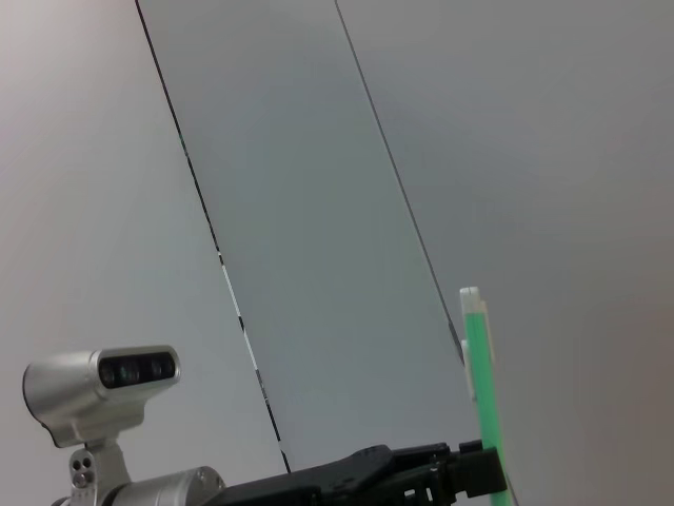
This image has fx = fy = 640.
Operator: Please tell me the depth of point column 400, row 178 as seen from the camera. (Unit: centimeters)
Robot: ~69.6 centimeters
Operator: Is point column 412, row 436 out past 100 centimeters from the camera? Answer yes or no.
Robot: no
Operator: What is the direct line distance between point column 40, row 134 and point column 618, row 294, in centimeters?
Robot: ~79.0 centimeters
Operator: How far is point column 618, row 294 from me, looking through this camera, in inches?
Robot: ~21.0 inches
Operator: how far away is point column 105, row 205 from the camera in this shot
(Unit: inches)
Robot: ~36.9 inches
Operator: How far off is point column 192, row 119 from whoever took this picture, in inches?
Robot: ~39.2 inches
